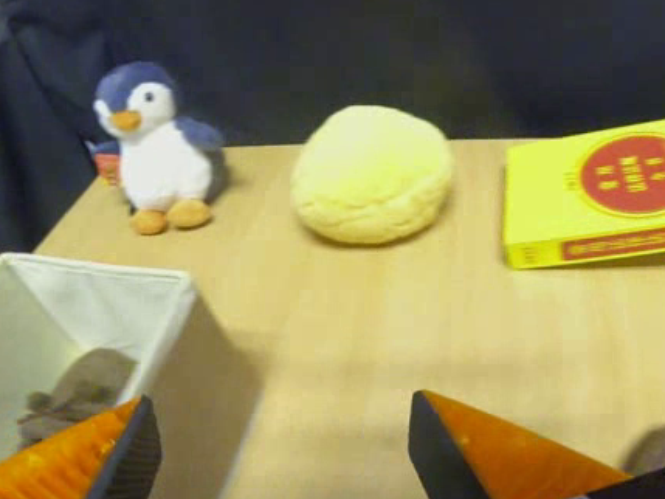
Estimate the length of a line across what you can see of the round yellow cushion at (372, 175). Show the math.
Real size ≈ 16.0 cm
Edges: (290, 175), (453, 175)
Size in the image = 453 - 290 = 163 px
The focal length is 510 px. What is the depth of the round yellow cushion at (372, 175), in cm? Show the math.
Depth = focal length × real size / size in the image = 510 × 16.0 / 163 = 50.1 cm
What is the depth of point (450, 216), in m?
0.525
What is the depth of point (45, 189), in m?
1.003
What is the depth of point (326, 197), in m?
0.479
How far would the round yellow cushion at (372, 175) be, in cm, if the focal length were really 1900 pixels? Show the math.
Depth = focal length × real size / size in the image = 1900 × 16.0 / 163 = 186.5 cm
